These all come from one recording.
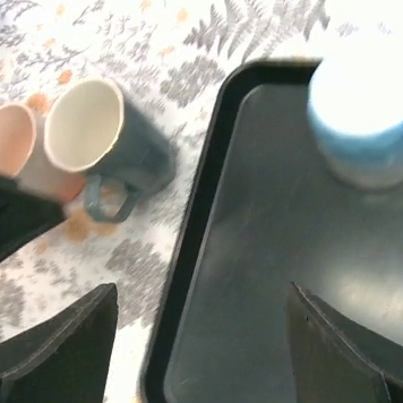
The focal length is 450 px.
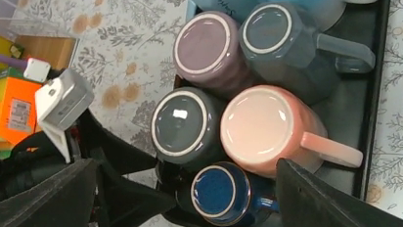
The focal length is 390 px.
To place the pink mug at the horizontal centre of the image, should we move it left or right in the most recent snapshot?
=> left
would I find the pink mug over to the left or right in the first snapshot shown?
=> left
